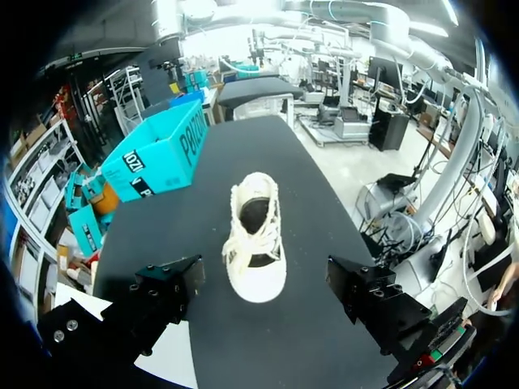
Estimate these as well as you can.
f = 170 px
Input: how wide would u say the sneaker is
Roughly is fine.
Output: Around 8 cm, I'd say.
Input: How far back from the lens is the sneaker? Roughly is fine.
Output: Its depth is about 24 cm.
